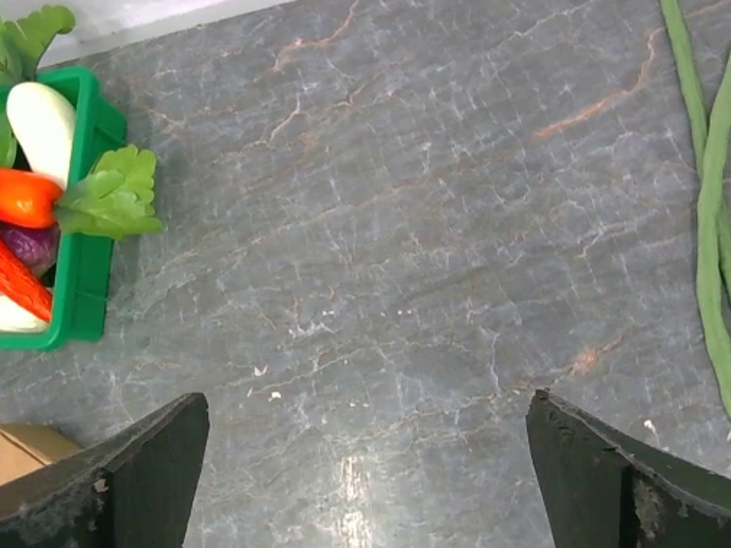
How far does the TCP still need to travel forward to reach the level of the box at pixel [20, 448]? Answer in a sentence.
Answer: Moving straight along its axis, the tool tip reaches the level of the box at pixel [20, 448] after 140 mm.
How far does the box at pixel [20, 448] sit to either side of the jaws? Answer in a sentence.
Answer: Compared with the fingertips, the box at pixel [20, 448] sits off to the side by 279 mm to the left.
